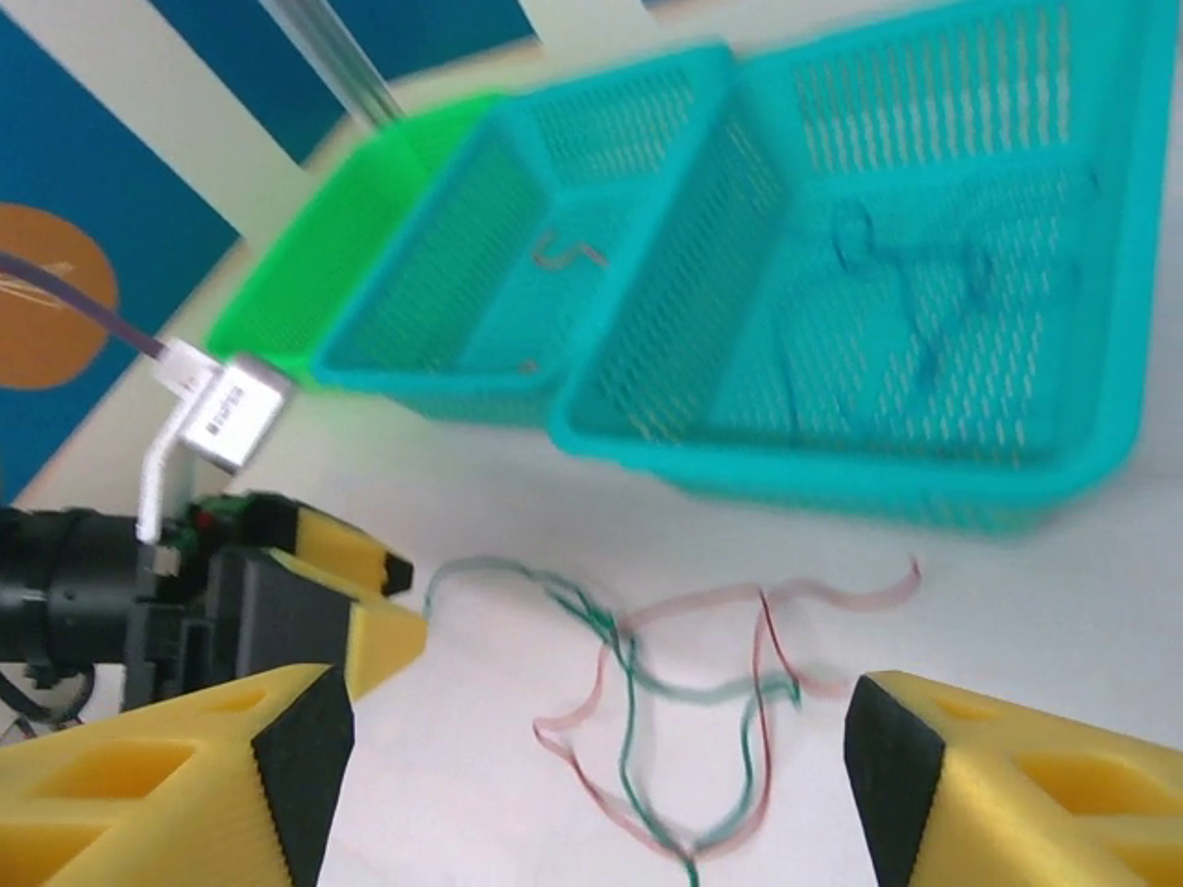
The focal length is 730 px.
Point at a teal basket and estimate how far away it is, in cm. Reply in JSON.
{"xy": [880, 305], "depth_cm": 45.7}
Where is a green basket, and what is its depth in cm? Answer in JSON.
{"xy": [289, 303], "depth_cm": 79.4}
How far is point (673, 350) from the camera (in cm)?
45.5
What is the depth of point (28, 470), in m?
0.65
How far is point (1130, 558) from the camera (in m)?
0.31
